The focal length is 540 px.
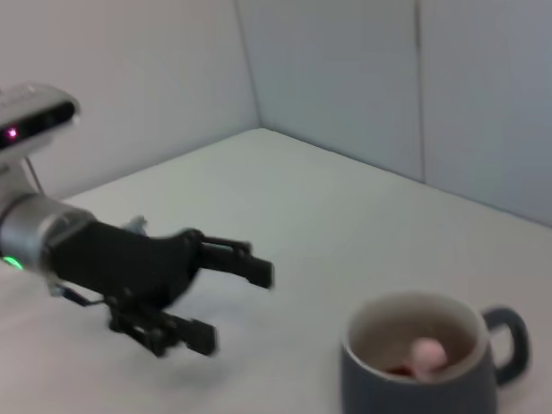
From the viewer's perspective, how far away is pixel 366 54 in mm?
651

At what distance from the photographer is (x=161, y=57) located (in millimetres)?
846

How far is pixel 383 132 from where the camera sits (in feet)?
2.241

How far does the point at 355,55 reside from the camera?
0.668 metres

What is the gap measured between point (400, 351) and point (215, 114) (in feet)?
2.145

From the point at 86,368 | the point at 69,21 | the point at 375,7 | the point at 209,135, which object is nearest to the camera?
the point at 86,368

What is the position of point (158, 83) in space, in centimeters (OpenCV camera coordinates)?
(-18.5, -19.4, 85.7)

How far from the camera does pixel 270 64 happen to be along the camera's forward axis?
0.850 metres

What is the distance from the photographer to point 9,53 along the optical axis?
2.435ft

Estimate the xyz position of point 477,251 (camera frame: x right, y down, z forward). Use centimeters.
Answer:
(19.1, 4.2, 51.8)

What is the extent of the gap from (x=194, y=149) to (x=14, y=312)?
43.3 cm

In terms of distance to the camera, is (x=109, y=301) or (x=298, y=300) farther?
(x=298, y=300)

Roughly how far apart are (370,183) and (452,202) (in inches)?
4.56

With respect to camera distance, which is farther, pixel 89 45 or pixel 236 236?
pixel 89 45

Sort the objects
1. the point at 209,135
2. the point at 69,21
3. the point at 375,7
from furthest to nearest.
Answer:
the point at 209,135 → the point at 69,21 → the point at 375,7

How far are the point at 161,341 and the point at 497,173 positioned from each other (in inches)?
15.22

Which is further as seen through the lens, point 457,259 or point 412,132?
point 412,132

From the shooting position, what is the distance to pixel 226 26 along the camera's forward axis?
0.879 meters

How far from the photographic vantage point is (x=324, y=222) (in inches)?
24.31

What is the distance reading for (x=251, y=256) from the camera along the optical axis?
1.275 feet

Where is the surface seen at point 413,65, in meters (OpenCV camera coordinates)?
(0.150, -0.154, 0.595)

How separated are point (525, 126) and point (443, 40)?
0.119 meters

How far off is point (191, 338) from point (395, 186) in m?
0.392
